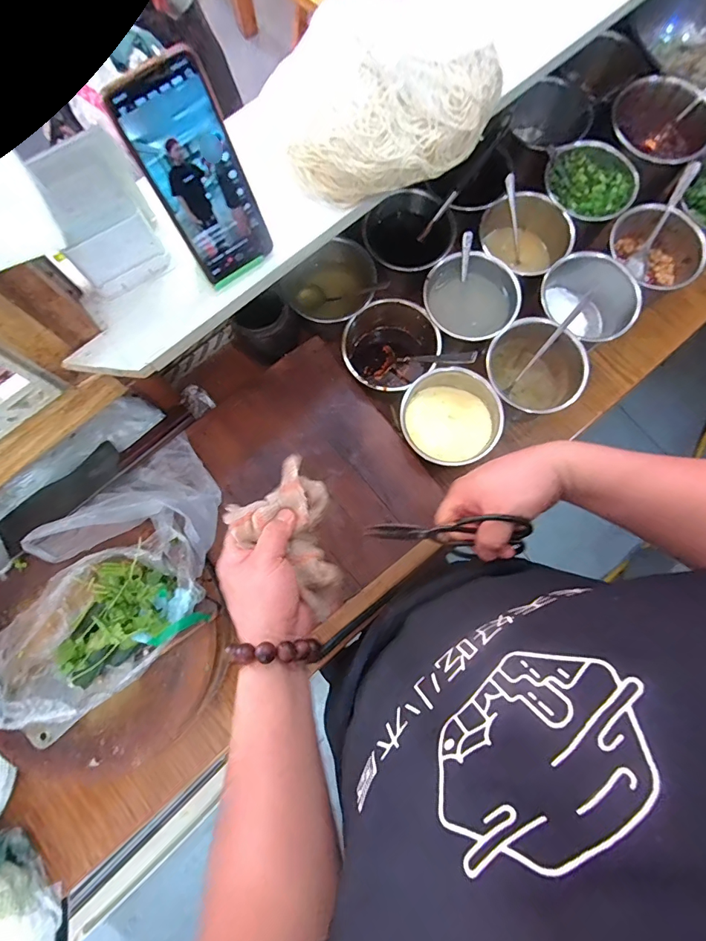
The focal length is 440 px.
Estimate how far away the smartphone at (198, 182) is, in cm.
37.7
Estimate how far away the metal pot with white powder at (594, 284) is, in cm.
65.1
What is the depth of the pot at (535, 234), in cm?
67.8
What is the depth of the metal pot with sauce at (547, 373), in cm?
63.1
